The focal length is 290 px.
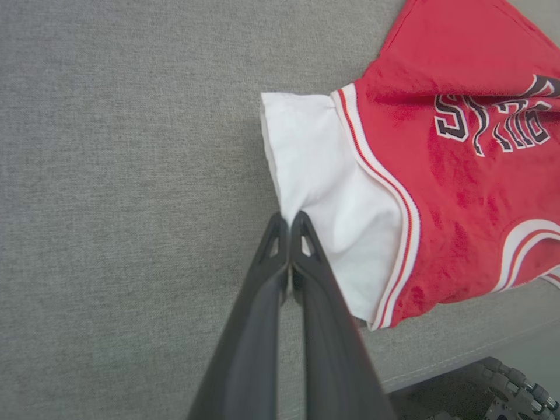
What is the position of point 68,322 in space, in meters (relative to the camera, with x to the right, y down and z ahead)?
(-0.103, 0.055, 0.136)

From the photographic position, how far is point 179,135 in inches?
6.45

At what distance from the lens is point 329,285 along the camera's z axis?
73 mm

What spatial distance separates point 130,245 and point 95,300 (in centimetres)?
3.1

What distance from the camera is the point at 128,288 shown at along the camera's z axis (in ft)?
0.477

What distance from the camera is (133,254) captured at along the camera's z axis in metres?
0.148

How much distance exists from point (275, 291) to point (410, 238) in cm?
11.6

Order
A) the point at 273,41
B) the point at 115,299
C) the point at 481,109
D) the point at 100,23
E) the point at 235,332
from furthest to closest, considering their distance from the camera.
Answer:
the point at 481,109
the point at 273,41
the point at 100,23
the point at 115,299
the point at 235,332

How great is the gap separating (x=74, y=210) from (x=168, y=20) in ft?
0.432

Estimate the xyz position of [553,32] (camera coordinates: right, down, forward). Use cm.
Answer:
(34.4, -22.2, 33.1)

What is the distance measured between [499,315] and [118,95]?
30.7cm

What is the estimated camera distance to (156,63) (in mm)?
168

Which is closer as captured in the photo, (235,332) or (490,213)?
(235,332)

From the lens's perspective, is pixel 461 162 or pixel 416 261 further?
pixel 461 162

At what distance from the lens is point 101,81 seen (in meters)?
0.157

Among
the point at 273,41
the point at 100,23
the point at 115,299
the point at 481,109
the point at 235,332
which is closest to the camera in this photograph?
the point at 235,332

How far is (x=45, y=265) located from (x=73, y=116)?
0.260 feet

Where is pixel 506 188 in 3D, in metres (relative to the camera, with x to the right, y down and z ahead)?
(0.181, -0.017, 0.223)

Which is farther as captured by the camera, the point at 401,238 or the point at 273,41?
the point at 273,41

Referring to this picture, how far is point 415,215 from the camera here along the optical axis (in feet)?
0.539

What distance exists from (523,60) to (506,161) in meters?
0.130

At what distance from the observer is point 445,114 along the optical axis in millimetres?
215

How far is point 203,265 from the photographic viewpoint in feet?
0.515
